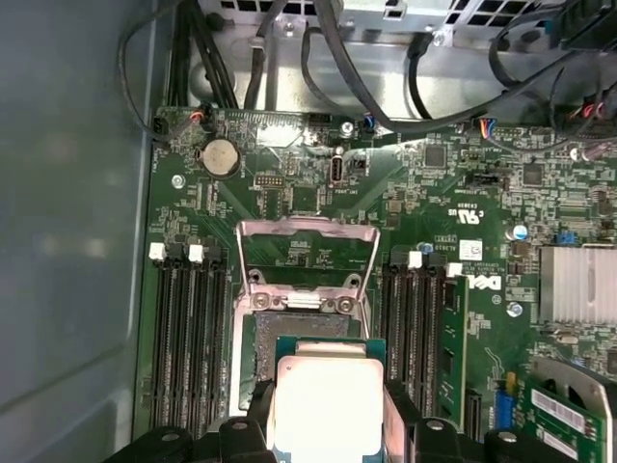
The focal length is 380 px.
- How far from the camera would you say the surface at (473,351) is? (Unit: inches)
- The surface at (473,351) sits about 8.5 in away.
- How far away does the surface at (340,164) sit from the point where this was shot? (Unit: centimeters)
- It's roughly 20.9 cm from the lens.
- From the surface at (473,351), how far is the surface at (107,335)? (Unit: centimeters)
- Looks like 19.4 cm.
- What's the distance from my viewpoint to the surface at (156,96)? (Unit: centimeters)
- Estimated at 22.1 cm.
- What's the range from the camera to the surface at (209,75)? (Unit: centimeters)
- That's 23.1 cm.
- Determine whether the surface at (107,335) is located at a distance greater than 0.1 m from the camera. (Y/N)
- Y
